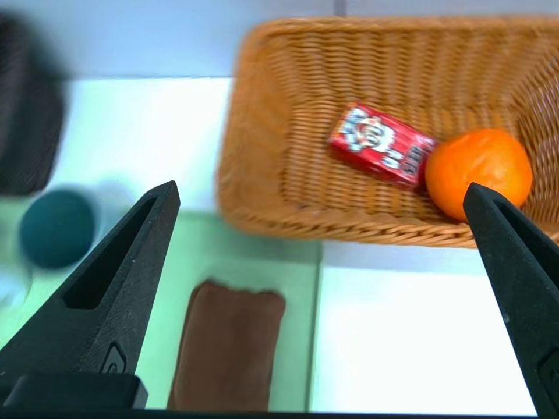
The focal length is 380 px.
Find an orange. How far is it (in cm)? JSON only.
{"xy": [482, 157], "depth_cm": 27.9}
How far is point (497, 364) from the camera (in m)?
0.32
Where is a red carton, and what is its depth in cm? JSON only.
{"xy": [375, 143], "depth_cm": 33.9}
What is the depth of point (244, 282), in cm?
36.1
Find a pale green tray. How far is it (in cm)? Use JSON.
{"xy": [251, 262], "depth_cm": 36.6}
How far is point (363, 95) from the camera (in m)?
0.38
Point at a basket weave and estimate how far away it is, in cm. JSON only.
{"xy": [461, 74], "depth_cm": 34.8}
